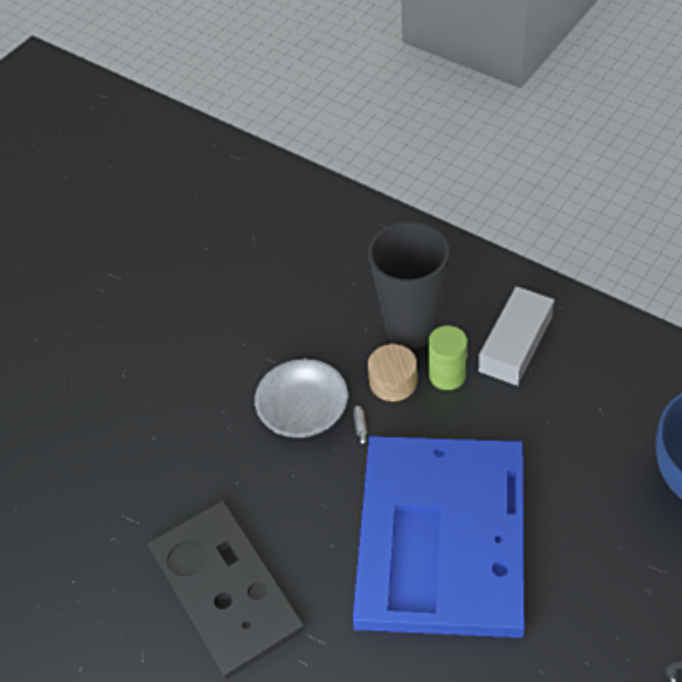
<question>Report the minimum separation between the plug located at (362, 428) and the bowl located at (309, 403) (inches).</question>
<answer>0.5 inches</answer>
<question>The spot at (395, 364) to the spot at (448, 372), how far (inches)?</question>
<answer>2.0 inches</answer>
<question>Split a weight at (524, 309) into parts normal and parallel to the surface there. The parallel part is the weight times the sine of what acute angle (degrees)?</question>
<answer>0 deg</answer>
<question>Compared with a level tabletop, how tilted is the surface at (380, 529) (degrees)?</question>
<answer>0 deg</answer>
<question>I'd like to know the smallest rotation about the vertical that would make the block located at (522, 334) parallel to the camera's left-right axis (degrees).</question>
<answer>62 deg</answer>
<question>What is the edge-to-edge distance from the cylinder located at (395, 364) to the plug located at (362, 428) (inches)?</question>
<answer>0.9 inches</answer>
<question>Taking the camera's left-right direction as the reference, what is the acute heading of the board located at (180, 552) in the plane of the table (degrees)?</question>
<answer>58 deg</answer>
